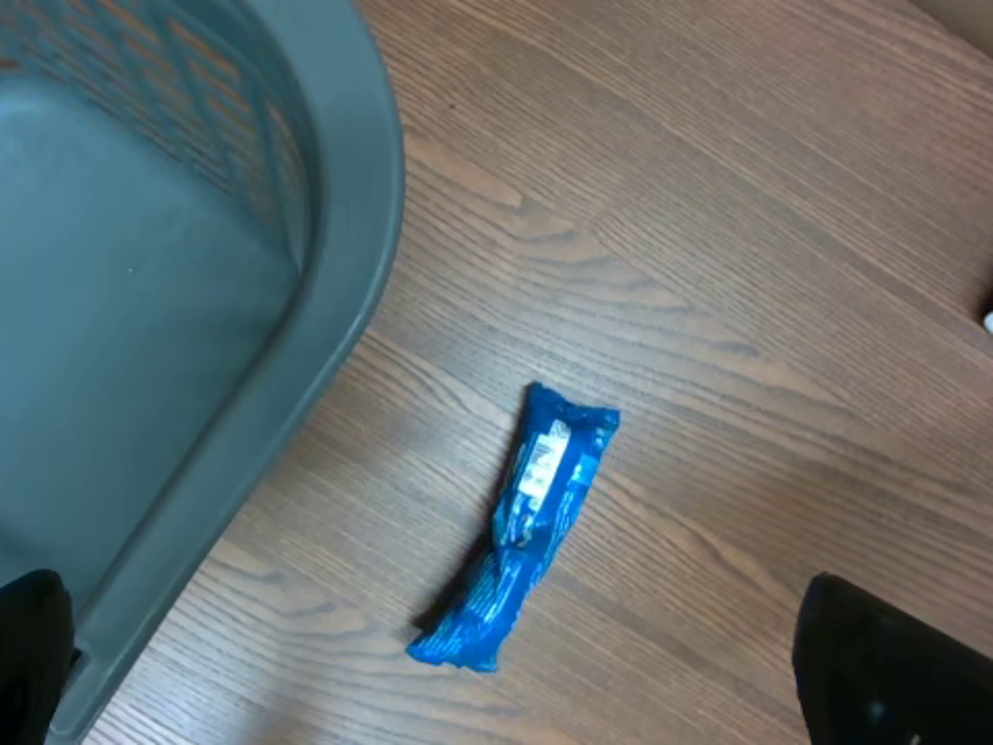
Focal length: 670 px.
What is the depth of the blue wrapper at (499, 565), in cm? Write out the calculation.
True size ≈ 17.8 cm
Edge pixels: (455, 663), (574, 405)
Size in pixels = √((574 − 455)² + (663 − 405)²) = 284 px
Depth = focal length × true size ÷ size in pixels = 670 × 17.8 ÷ 284 = 42.0 cm
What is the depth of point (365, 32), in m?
0.14
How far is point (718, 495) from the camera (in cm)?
44.5
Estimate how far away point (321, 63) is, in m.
0.14
